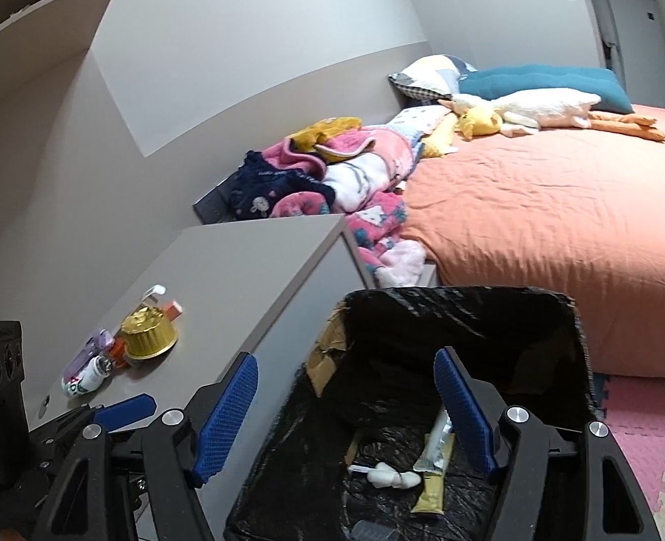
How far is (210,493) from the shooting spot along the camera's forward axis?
10.07 inches

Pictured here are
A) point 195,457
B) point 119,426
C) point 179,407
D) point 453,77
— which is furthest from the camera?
point 453,77

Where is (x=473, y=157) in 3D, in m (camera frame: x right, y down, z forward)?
(0.534, -0.437, 1.019)

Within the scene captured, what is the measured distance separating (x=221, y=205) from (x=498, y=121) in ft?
3.882

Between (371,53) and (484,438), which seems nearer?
(484,438)

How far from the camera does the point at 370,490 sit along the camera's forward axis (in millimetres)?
369

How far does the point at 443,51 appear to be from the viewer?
2.025 metres

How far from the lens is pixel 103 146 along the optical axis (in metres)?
0.509

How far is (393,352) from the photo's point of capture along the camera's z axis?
0.451 metres

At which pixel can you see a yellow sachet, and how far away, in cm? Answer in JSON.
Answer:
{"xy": [430, 492], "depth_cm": 32.0}

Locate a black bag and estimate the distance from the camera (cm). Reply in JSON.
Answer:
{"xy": [455, 293], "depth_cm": 36.1}

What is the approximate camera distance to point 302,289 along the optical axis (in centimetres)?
36.9

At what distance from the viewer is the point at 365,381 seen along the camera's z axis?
466 millimetres

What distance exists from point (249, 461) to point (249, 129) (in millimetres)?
861

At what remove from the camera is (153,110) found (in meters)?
0.591

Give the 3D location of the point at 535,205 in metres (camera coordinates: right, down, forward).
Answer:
(0.560, -0.185, 0.697)

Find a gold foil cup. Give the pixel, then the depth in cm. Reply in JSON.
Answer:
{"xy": [150, 336], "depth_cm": 31.8}

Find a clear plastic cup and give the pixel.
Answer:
[375,537]

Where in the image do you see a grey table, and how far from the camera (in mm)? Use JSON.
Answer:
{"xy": [256, 281], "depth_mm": 379}

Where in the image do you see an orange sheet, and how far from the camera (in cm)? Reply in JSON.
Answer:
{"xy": [569, 221], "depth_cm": 60.3}

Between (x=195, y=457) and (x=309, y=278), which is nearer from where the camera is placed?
(x=195, y=457)

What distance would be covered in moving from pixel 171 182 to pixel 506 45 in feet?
8.737

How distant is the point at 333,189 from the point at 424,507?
2.130ft
